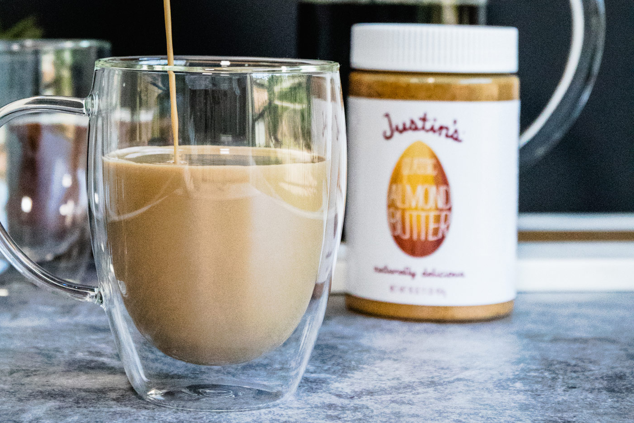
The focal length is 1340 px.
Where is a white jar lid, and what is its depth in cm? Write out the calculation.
Location: (435, 48)
Edge pixels: (351, 46), (517, 50)
Size in pixels = sqrt((517 - 351)^2 + (50 - 46)^2) = 166 px
Actual size: about 6.8 cm
Depth = focal length * actual size / size in pixels = 1340 * 6.8 / 166 = 54.9 cm
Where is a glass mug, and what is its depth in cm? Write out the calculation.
Location: (203, 219)
Edge pixels: (182, 57), (229, 409)
Size in pixels = sqrt((229 - 182)^2 + (409 - 57)^2) = 355 px
Actual size: about 12.5 cm
Depth = focal length * actual size / size in pixels = 1340 * 12.5 / 355 = 47.2 cm
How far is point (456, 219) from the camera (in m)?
0.56
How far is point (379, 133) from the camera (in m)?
0.56
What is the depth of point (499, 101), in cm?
55.7
